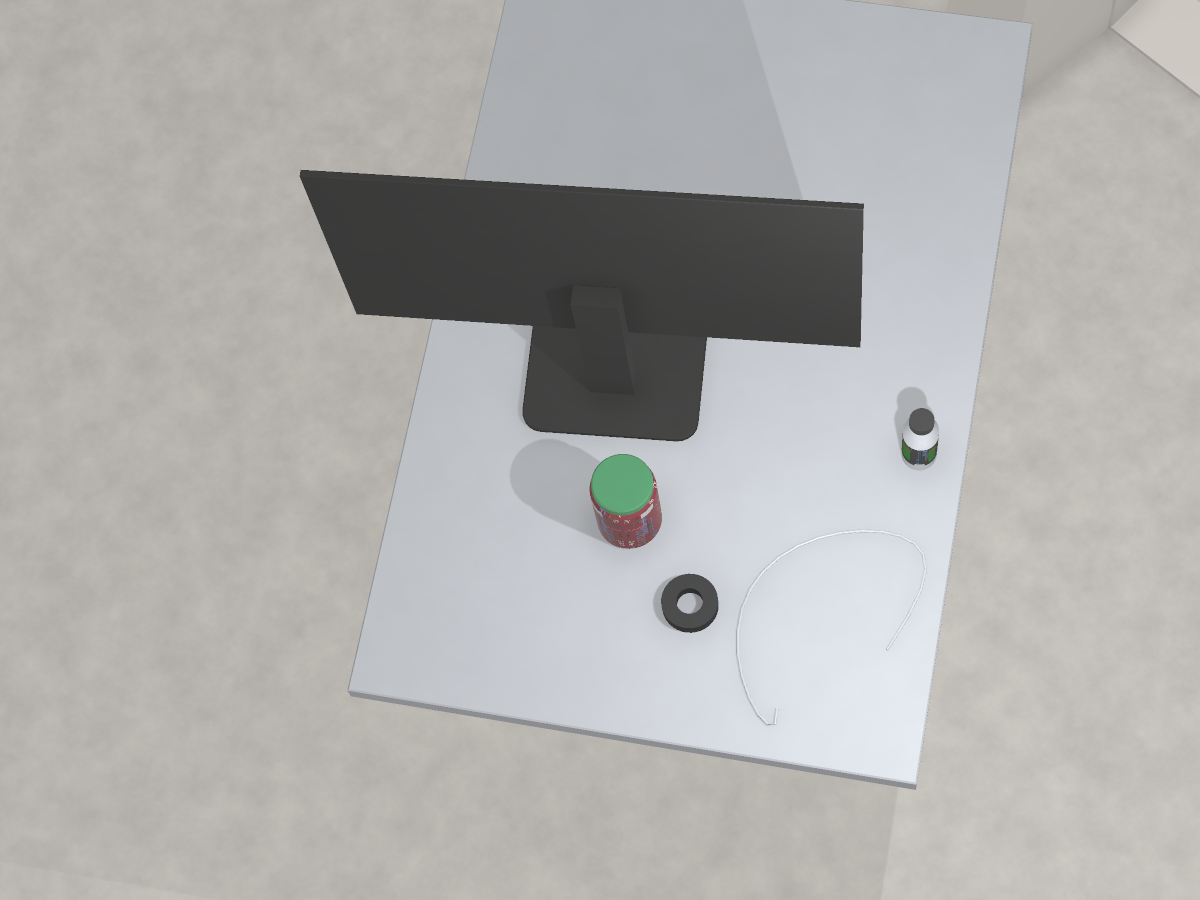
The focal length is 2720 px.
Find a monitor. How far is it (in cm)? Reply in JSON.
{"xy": [598, 281], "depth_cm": 312.1}
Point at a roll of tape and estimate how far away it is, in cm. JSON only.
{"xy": [683, 588], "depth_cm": 326.9}
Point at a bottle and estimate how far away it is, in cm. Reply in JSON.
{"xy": [920, 440], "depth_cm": 323.4}
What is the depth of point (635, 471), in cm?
320.5
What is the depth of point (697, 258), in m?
3.032
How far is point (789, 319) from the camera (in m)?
3.166
